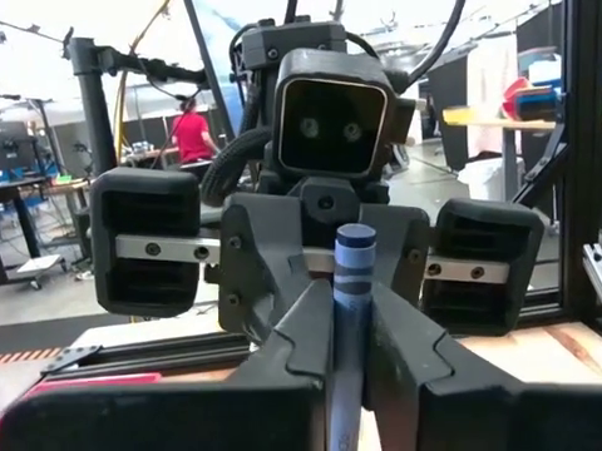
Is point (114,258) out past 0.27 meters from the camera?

nope

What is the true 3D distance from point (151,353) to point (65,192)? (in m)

4.245

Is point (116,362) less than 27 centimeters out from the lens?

nope

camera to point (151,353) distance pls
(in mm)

594

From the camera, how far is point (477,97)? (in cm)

371.7

